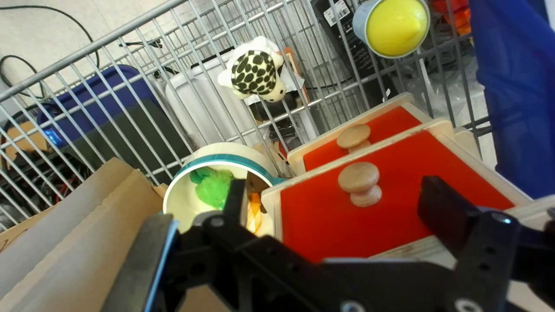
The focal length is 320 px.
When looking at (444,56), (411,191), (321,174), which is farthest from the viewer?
(444,56)

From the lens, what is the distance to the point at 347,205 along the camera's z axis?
204 mm

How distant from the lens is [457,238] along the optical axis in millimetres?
130

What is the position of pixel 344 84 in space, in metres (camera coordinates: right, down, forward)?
(0.218, -0.232, 1.029)

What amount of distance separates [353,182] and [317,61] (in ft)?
2.597

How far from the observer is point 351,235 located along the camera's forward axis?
0.180 m

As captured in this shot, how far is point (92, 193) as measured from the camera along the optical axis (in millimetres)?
324

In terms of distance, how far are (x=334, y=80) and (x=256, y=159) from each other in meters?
0.734

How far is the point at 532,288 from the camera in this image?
0.116m

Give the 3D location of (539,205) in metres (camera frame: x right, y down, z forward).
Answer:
(0.112, 0.021, 0.136)

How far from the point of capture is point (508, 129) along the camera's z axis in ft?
0.989

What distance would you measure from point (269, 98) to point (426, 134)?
15.2 centimetres

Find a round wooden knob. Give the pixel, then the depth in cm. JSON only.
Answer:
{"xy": [359, 177], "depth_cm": 20.3}

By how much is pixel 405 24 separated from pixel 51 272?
353 mm

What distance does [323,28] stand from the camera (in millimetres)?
850

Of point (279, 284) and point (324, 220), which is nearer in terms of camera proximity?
point (279, 284)

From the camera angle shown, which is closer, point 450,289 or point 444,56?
point 450,289

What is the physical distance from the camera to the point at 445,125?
0.228 m

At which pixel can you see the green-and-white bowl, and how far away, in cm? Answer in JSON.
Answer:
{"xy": [233, 152], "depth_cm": 32.9}
